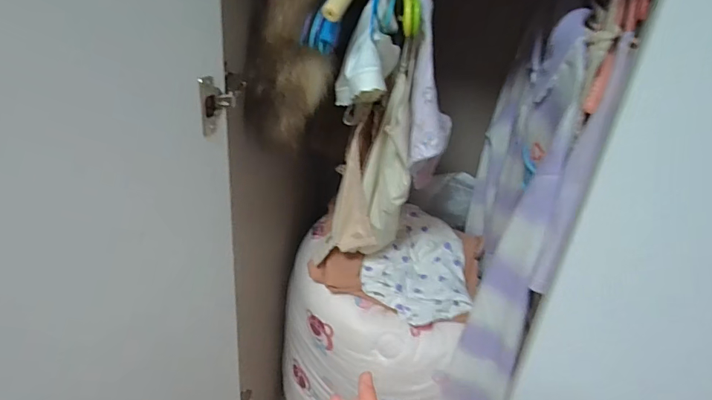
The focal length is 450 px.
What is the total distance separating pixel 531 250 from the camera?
0.559 metres

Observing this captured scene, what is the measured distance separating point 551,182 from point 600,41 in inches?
6.35

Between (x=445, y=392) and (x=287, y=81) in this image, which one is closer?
(x=287, y=81)

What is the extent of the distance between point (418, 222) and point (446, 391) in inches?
12.14

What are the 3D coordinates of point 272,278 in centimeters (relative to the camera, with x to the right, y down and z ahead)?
(-18.3, 17.2, 97.7)

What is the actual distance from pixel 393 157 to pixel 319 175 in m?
0.356

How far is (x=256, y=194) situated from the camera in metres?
0.928

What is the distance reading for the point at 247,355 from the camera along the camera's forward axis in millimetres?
989

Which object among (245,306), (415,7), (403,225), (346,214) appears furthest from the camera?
(245,306)

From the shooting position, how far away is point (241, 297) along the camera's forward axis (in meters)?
0.952

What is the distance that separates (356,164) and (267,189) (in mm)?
301

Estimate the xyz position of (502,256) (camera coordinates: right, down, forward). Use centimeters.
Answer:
(19.9, 7.6, 60.7)

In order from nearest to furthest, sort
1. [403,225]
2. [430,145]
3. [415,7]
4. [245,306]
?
[415,7] < [430,145] < [403,225] < [245,306]

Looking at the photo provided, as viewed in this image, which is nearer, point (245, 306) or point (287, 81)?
point (287, 81)

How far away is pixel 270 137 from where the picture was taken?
603 mm

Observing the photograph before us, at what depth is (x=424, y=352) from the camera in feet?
2.496

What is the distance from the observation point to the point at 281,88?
58.7 cm

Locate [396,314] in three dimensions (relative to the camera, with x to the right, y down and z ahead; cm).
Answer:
(7.0, 19.8, 76.9)

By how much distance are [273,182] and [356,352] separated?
383 mm

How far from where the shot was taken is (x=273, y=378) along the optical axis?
3.303ft

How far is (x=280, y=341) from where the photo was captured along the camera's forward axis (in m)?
1.001

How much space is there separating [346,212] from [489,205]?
0.323m

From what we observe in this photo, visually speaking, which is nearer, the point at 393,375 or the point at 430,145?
the point at 430,145
